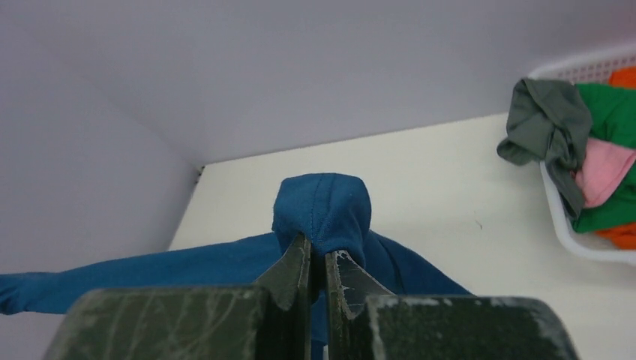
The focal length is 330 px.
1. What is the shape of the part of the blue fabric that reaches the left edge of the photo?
A long, narrow strip
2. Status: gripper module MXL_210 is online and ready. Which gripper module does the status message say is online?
MXL_210
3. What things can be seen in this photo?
A black gripper, a piece of blue fabric, a pale flat surface, a plain wall and a white basket of colorful fabric items are in view.
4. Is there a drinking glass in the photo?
No, there is no drinking glass in view.
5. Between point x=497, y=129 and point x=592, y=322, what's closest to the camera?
Point x=592, y=322.
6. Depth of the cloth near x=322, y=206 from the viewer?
Roughly 13.6 centimetres.
